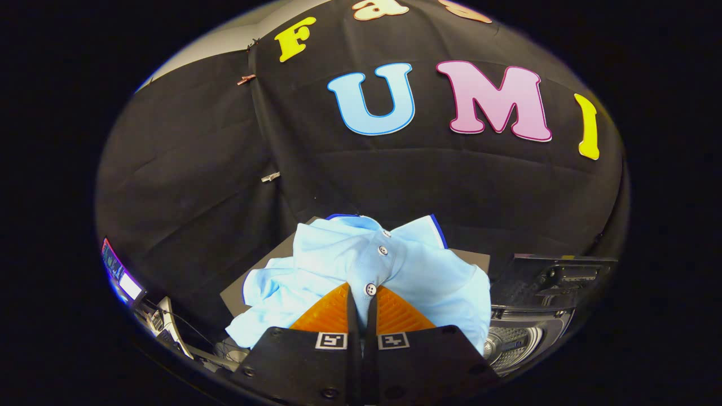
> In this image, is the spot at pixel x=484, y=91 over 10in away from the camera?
yes
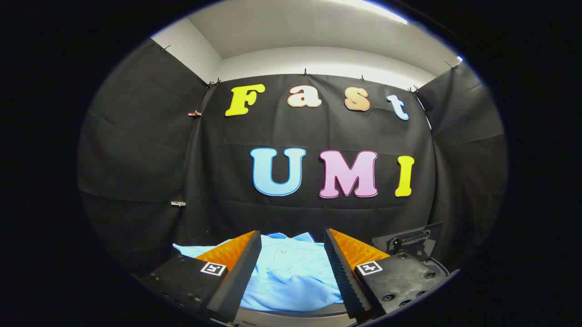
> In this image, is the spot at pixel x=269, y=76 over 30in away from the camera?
yes
